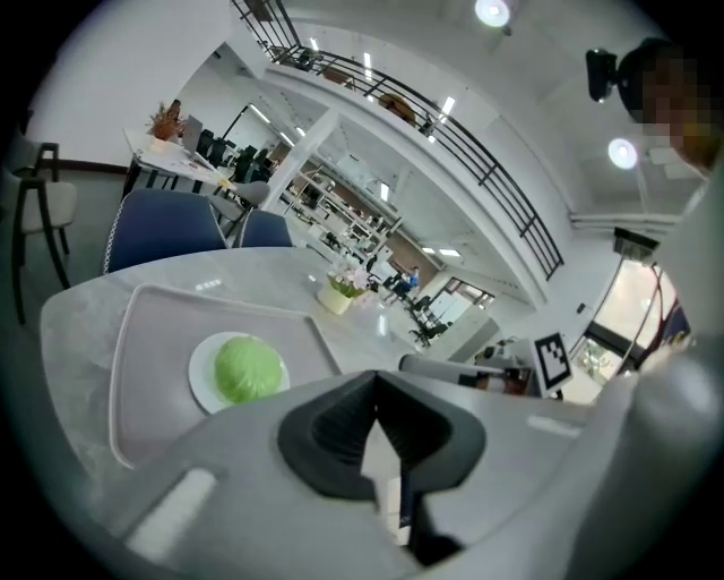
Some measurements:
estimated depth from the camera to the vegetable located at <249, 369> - 0.6 feet
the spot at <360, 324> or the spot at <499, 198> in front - the spot at <360, 324>
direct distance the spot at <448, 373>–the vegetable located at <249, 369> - 0.7 feet
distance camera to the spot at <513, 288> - 11.6 feet
